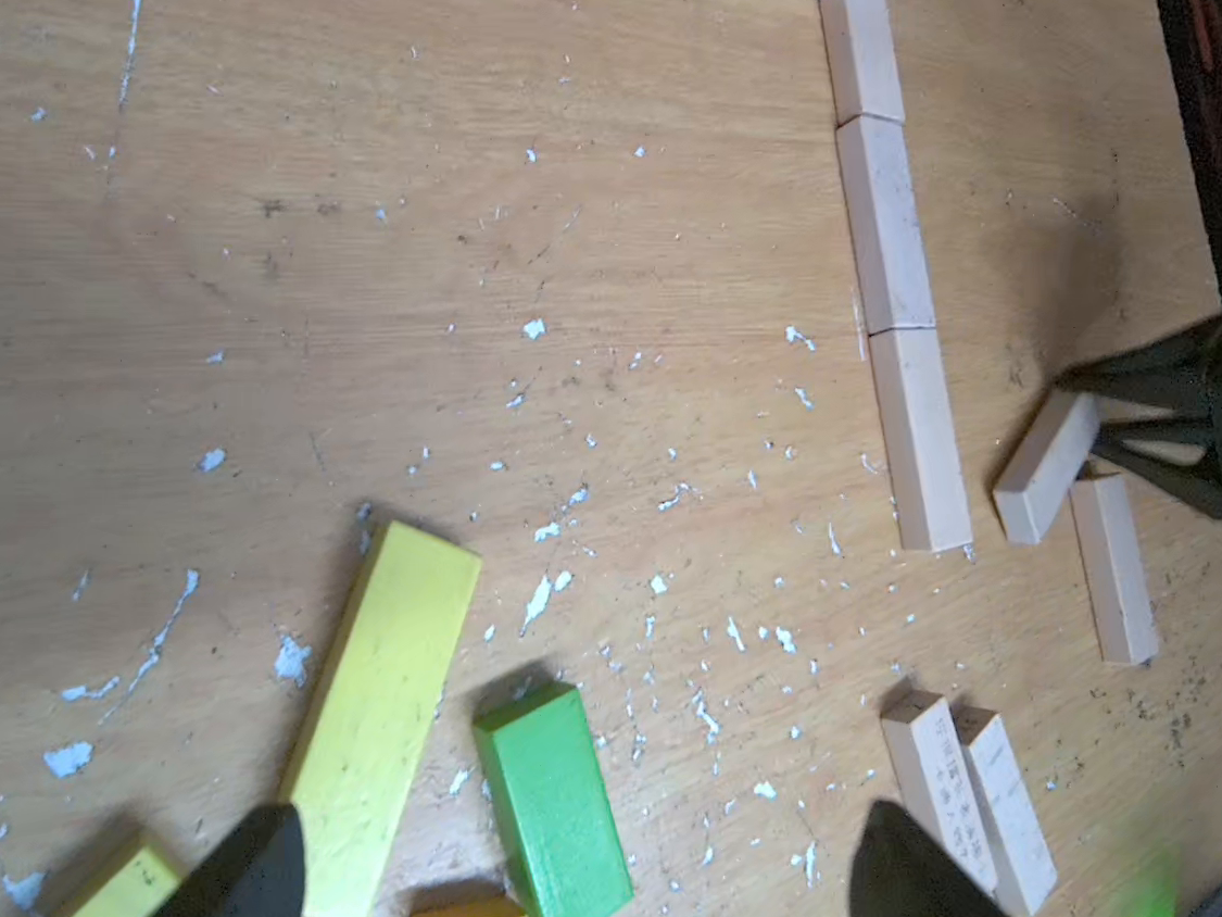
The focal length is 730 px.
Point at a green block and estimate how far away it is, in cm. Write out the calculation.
Location: (540, 764)
Edge pixels: (502, 834), (610, 804)
Size in pixels = √((610 - 502)² + (834 - 804)²) = 112 px
True size ≈ 3.2 cm
Distance from the camera = focal length × true size / size in pixels = 730 × 3.2 / 112 = 20.9 cm
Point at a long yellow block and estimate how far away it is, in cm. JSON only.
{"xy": [135, 882], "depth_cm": 15.7}
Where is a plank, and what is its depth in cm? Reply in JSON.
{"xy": [1105, 524], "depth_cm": 37.6}
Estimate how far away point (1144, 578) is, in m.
0.39
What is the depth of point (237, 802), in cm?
18.0
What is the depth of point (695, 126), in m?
0.29
